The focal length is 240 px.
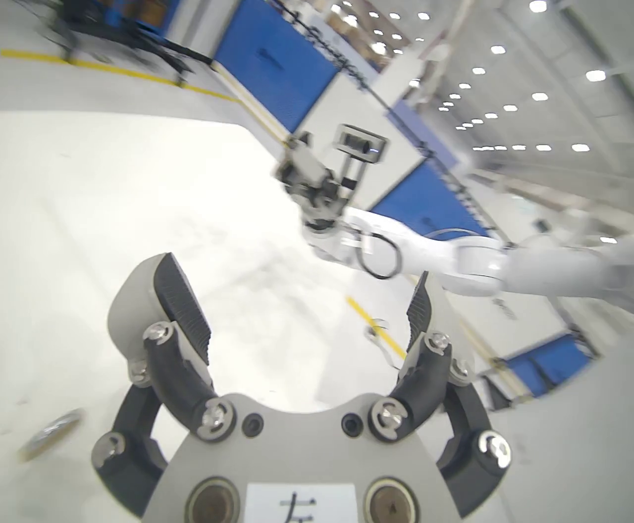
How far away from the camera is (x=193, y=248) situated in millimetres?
362

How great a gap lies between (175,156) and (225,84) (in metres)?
3.197

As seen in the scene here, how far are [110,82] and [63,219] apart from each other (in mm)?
1904

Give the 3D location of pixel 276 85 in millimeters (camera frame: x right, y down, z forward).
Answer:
(-394, -2152, 2816)

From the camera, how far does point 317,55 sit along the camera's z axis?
8.387 ft

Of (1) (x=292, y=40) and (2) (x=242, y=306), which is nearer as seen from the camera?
(2) (x=242, y=306)

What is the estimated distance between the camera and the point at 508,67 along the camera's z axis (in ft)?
11.160

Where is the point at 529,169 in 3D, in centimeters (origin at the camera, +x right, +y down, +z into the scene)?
(424.8, -179.0, 428.6)

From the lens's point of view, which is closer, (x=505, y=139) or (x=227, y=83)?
(x=227, y=83)

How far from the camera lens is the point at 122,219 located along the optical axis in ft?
1.012

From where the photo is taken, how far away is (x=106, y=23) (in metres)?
1.402

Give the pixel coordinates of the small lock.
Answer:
(50, 436)

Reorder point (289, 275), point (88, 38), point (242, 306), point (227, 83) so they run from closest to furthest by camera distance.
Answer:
point (242, 306) → point (289, 275) → point (88, 38) → point (227, 83)

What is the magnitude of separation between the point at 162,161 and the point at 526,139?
5862 mm

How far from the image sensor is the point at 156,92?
1.706 meters

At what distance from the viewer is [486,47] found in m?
3.395

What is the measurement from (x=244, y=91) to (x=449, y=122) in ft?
12.870

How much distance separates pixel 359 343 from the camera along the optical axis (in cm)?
179.9
